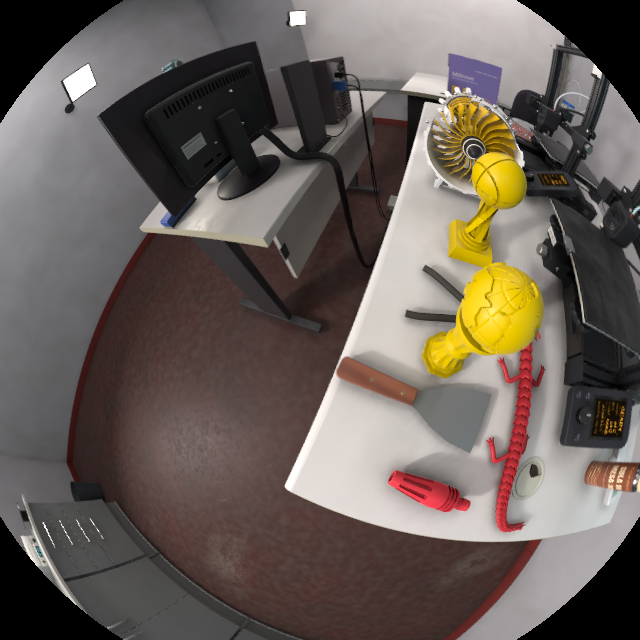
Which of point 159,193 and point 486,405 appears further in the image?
point 159,193

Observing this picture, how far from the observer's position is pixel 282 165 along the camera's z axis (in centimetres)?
49.6

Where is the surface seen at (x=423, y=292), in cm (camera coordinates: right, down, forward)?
(14.7, -3.9, 29.7)

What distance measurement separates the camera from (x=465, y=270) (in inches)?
11.66

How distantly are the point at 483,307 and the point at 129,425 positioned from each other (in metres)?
1.967

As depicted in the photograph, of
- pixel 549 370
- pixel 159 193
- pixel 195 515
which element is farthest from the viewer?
pixel 195 515

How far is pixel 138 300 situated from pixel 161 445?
1.238 m

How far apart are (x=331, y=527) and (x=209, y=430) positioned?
798 mm

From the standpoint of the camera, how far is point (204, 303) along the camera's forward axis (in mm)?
1332

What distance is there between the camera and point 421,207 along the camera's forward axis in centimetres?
35.7

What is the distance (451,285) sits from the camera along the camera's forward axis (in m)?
0.282

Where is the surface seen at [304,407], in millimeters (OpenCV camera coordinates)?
(-71, 403, 988)

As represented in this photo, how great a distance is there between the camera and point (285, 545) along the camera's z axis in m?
0.720

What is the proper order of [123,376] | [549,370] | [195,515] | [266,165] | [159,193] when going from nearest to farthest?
[549,370], [159,193], [266,165], [195,515], [123,376]

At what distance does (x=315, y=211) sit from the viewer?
68.3 cm

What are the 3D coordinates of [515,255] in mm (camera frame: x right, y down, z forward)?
(349, -115, 286)

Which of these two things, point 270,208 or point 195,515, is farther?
point 195,515

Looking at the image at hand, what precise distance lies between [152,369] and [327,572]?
163.3cm

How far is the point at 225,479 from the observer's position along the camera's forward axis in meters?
0.904

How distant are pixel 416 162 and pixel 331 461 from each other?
616mm

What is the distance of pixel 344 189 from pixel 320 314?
675mm

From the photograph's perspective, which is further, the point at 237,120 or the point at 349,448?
the point at 237,120

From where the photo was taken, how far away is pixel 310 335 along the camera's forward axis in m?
1.114
